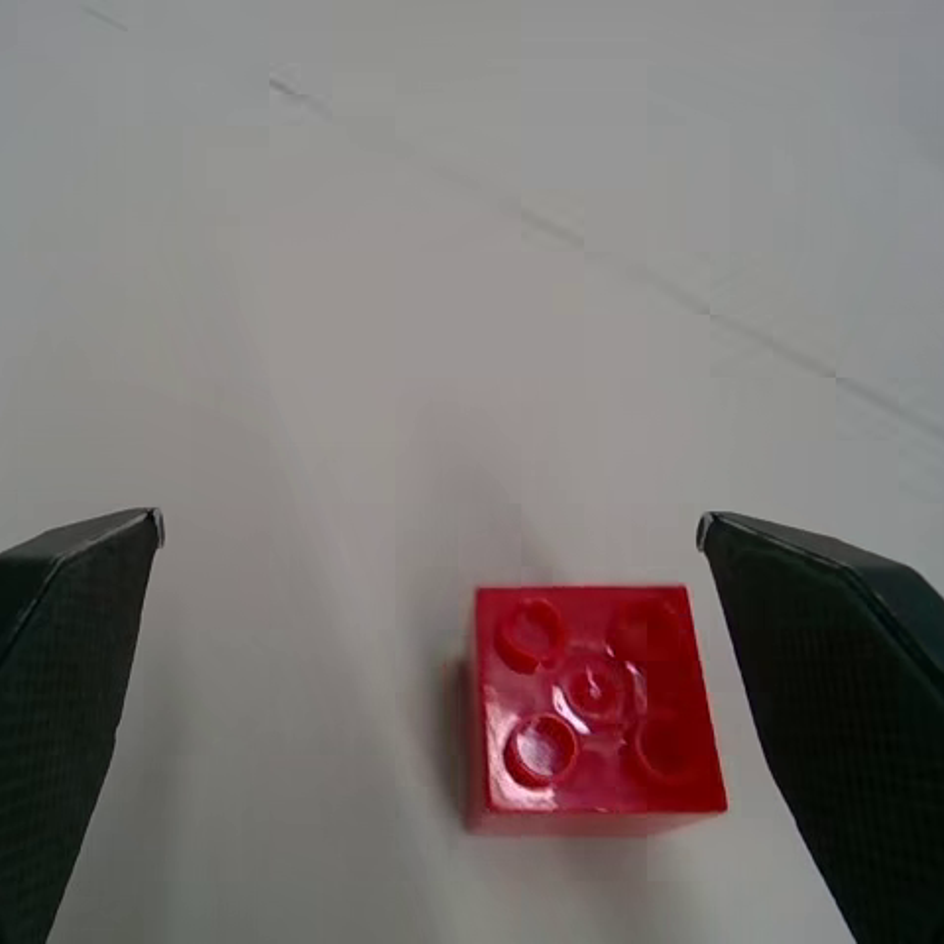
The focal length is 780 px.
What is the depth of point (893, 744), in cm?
6.4
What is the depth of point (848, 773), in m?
0.070
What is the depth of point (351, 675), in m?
0.139
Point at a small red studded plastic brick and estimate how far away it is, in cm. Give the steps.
Pixel: (596, 708)
Opposite edges: (472, 709), (708, 709)
Size in pixels = 708 - 472 = 236 px
Real size: about 3.2 cm
Depth = focal length * real size / size in pixels = 780 * 3.2 / 236 = 10.6 cm
